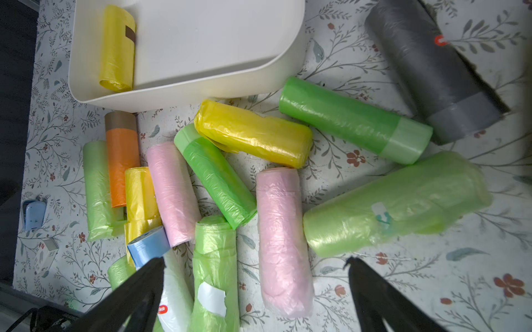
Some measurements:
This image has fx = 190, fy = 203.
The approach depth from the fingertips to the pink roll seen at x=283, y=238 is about 0.079 meters.
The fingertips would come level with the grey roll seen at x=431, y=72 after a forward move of 0.128 meters.
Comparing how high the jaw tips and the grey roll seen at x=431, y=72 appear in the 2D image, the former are lower.
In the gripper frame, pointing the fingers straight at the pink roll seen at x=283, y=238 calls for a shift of 0.026 meters right and 0.066 meters down.
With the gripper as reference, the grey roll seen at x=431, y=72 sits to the right.
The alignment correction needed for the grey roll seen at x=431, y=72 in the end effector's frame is 0.160 meters right and 0.081 meters up.
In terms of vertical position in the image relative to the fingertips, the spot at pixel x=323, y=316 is further down.
